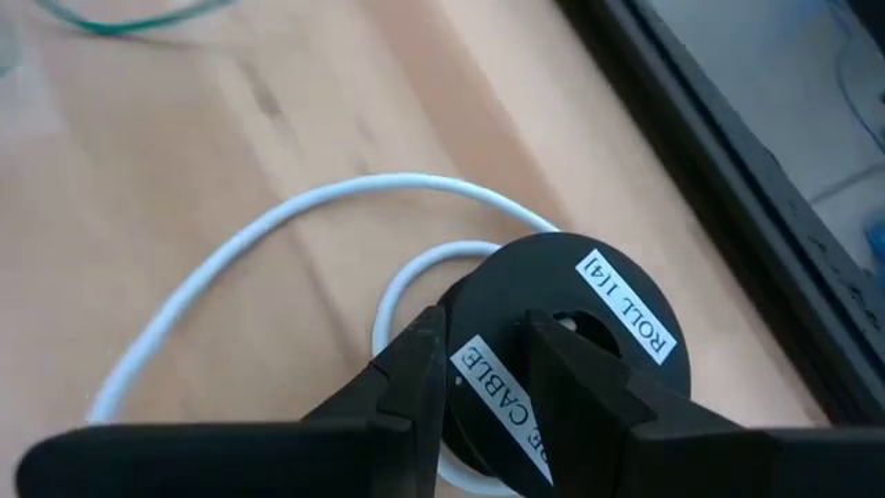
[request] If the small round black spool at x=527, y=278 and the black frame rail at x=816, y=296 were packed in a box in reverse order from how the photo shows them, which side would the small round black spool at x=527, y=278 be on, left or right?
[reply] right
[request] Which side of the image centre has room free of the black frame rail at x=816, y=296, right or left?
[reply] left
